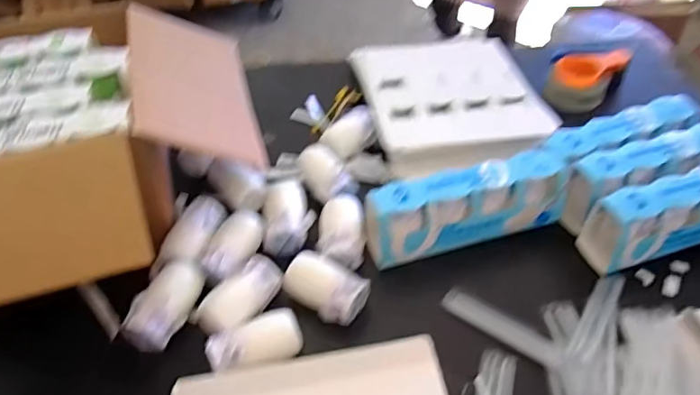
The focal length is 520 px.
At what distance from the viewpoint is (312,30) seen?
2.52 m

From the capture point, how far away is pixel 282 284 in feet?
2.13

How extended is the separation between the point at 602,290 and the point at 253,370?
43.7cm

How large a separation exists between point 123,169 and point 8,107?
0.591 ft

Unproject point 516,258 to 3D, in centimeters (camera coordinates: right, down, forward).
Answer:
(28.4, 10.4, 87.8)

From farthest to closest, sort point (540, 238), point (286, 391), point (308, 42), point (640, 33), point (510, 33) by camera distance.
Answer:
point (308, 42), point (510, 33), point (640, 33), point (540, 238), point (286, 391)

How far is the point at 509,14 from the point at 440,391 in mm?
1632

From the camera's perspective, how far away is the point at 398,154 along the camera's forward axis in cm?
78.7

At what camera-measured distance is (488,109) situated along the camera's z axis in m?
0.86

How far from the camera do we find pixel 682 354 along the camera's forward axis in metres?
0.56

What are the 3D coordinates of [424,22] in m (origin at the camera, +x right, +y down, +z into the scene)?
(0.341, -0.792, 2.361)

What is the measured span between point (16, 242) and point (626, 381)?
2.136ft

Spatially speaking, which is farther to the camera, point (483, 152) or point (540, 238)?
point (540, 238)

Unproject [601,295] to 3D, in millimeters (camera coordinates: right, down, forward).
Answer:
(317, 123, 644)

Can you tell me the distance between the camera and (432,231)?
679mm

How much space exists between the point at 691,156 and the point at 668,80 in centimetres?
35.2

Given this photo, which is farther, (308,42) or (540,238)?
(308,42)

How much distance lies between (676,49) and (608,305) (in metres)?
1.05

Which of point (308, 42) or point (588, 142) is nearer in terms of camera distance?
point (588, 142)

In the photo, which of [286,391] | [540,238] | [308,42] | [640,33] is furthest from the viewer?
[308,42]

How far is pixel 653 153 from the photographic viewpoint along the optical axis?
706 millimetres

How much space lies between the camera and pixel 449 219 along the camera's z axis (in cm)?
67.7

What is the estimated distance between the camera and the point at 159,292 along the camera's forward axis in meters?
0.61
